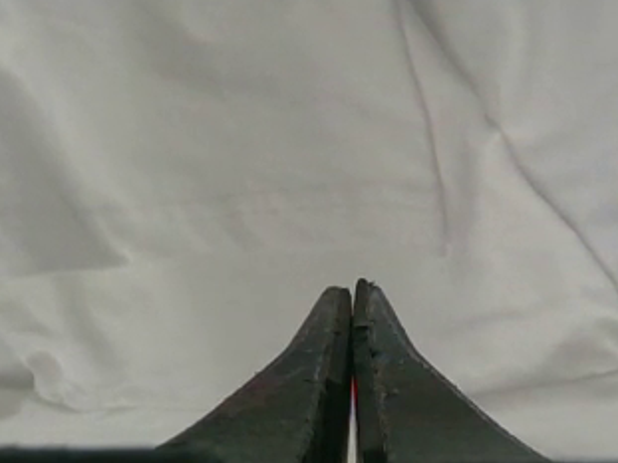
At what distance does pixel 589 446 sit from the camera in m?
0.266

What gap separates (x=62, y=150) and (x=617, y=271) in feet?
0.584

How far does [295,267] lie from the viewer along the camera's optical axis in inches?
10.31

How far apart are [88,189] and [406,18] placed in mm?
119

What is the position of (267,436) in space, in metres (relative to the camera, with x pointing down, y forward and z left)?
(0.021, 0.081, 0.004)

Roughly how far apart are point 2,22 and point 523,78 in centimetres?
15.6

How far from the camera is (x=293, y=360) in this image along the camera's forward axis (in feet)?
0.343

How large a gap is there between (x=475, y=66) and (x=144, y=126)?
0.338 ft

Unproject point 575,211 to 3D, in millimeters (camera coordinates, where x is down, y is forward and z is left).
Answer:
(-6, 227, -80)

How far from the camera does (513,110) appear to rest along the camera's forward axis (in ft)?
0.710

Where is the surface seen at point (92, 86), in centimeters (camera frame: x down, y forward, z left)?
(-4.4, 24.0, 6.5)

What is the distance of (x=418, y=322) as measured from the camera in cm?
26.1

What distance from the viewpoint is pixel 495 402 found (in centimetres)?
26.7

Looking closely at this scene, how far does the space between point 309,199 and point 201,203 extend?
0.036 m

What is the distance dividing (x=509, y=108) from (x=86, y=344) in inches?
7.16

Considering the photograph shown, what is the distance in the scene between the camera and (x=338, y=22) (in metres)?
0.217

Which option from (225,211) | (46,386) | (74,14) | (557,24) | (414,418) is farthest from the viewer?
(46,386)

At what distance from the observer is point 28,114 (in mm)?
248

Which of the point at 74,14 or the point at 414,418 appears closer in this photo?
the point at 414,418

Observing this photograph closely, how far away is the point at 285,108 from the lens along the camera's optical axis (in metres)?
0.234

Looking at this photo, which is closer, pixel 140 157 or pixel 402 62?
pixel 402 62

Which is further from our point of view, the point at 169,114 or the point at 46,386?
the point at 46,386

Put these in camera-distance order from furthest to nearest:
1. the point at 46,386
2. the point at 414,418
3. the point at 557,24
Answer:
the point at 46,386
the point at 557,24
the point at 414,418
